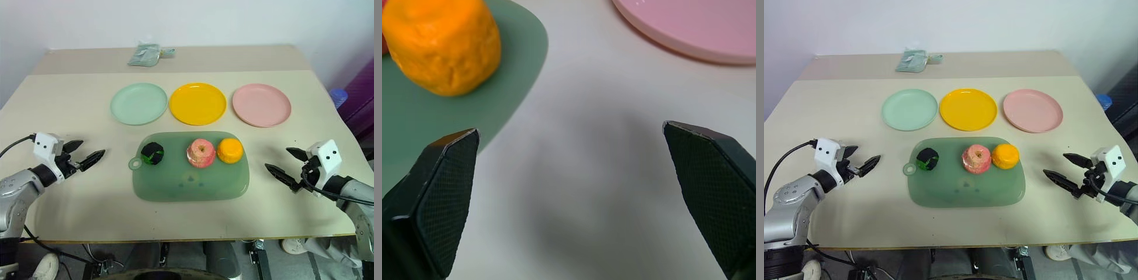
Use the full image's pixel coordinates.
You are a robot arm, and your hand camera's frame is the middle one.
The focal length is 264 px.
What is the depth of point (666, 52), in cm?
20.7
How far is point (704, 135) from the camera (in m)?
0.077
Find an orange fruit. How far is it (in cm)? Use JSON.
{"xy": [443, 35], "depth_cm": 13.5}
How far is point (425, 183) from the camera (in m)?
0.061
